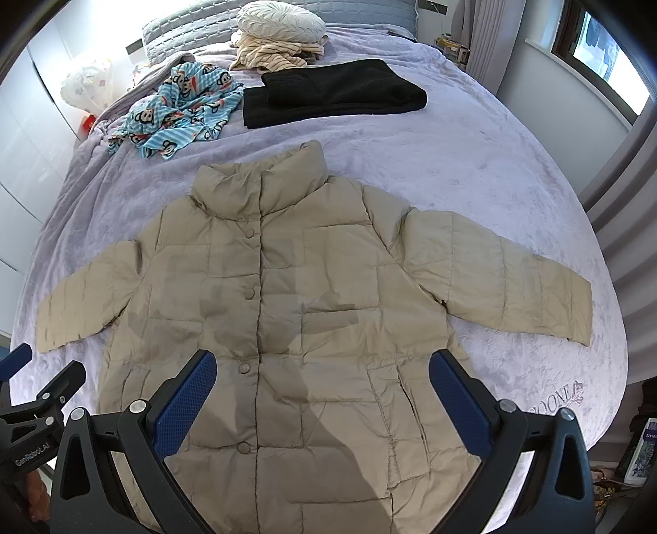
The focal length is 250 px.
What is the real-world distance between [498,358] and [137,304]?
543 mm

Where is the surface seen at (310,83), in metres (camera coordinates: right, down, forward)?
(-0.039, -0.558, 0.555)

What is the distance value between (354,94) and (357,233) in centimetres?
50.8

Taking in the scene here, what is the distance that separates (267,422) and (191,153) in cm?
58.7

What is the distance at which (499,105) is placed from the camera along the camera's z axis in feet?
2.077

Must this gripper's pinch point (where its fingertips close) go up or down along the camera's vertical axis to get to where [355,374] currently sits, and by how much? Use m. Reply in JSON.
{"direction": "down", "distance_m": 0.070}

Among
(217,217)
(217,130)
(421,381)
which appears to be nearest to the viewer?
(421,381)

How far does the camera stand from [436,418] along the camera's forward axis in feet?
0.781

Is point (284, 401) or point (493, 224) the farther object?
point (493, 224)

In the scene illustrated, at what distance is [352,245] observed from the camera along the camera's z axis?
32.1 cm

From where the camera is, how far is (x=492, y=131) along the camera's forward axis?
0.548 m

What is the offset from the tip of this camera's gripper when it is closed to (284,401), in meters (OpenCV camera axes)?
(-0.046, 0.099, 0.134)

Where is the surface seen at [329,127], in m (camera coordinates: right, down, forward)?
(0.011, -0.363, 0.523)

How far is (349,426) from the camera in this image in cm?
24.5

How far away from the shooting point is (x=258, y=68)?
2.366 ft

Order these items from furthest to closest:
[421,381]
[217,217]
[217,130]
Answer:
[217,130] > [217,217] > [421,381]

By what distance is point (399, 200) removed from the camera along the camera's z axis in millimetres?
358

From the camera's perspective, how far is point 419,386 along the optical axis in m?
0.261

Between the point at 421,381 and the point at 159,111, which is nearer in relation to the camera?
the point at 421,381

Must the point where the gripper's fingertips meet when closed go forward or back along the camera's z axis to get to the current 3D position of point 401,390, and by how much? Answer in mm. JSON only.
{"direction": "forward", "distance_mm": 132}

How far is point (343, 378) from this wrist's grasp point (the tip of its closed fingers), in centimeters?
16.5

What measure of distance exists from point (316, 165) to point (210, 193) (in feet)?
0.596

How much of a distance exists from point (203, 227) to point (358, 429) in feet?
1.164

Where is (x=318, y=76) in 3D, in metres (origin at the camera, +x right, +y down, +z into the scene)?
(-0.016, -0.605, 0.568)

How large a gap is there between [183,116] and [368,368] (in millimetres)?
778

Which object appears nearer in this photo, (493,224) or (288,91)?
(493,224)

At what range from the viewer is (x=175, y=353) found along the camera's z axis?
294mm
